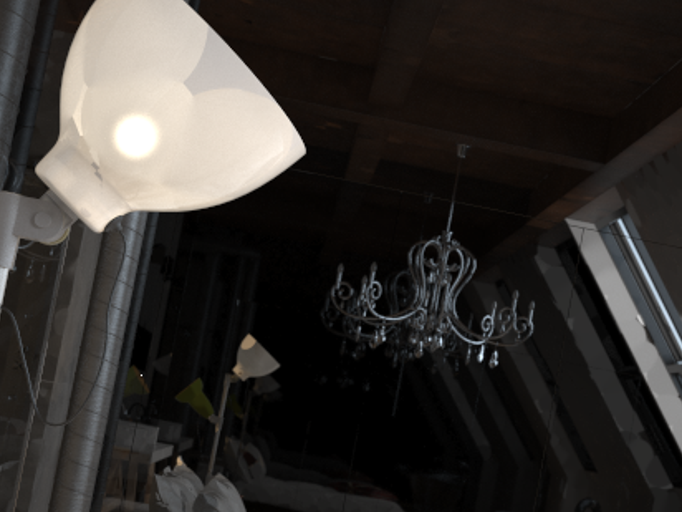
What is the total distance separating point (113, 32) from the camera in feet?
4.79

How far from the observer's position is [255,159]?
1.49 meters

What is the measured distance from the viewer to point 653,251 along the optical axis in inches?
205

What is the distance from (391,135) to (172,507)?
1498mm

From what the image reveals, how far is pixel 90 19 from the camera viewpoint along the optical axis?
1499 mm

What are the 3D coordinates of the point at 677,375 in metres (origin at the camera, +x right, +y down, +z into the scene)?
(1.21, 0.42, 5.16)

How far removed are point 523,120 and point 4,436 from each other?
2.29m

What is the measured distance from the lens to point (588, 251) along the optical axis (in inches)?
205

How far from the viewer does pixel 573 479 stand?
5109 mm

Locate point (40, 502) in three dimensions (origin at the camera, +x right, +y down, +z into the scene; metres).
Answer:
(-1.01, 0.84, 5.02)

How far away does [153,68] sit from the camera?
1438 mm

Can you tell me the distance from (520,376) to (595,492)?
49 cm

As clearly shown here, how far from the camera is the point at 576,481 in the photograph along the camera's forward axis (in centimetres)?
511

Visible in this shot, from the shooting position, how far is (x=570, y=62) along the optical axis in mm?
5266

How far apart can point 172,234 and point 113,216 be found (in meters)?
3.62

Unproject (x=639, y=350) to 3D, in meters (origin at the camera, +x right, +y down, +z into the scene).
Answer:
(1.07, 0.34, 5.17)

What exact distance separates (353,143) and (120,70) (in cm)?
376

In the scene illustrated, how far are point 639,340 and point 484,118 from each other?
96 cm
